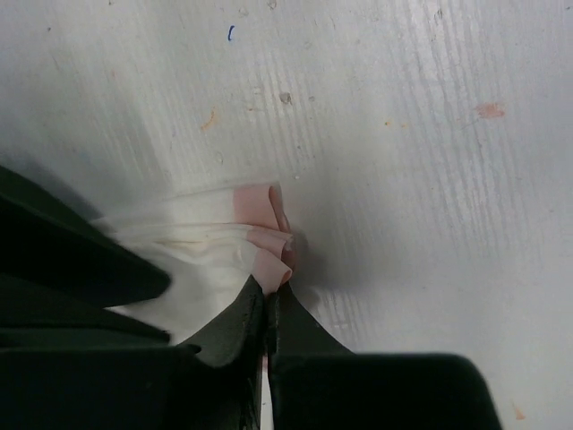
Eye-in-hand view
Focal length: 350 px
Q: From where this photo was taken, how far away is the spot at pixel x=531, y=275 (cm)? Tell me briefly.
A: In this image, the depth of the spot at pixel x=531, y=275 is roughly 13.3 cm.
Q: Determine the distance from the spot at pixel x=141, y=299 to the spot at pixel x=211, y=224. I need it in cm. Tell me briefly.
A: The spot at pixel x=141, y=299 and the spot at pixel x=211, y=224 are 4.8 cm apart.
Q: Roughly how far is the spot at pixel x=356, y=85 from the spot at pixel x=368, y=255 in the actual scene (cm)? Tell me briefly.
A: Between the spot at pixel x=356, y=85 and the spot at pixel x=368, y=255, the distance is 6.6 cm.
